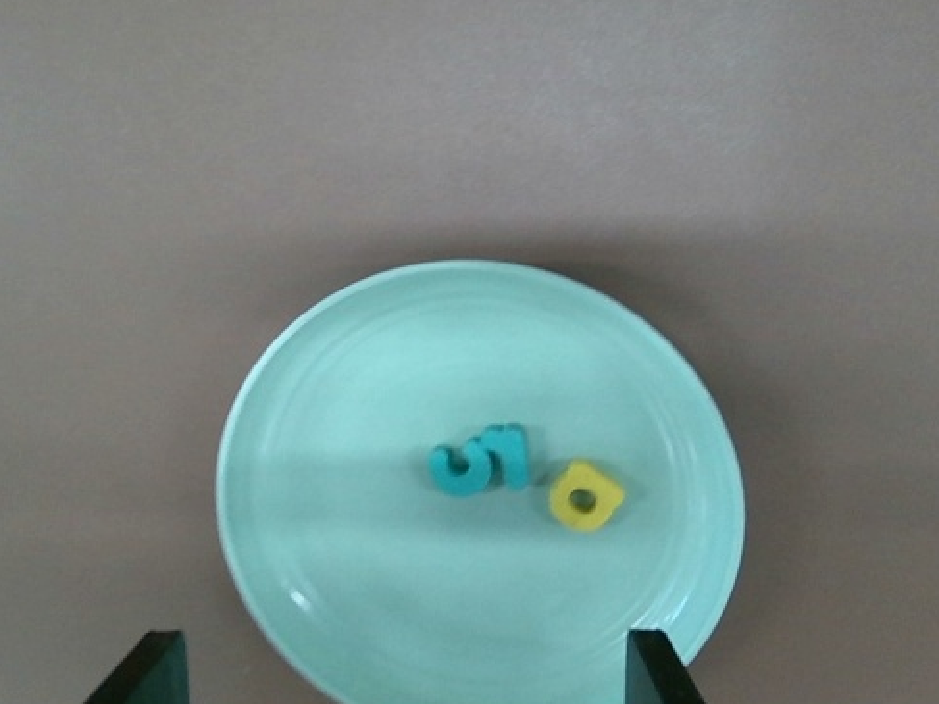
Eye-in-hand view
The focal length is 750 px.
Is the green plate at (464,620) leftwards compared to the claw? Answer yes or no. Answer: no
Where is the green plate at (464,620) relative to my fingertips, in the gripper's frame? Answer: 0.014 m to the right, 0.057 m down, 0.142 m forward
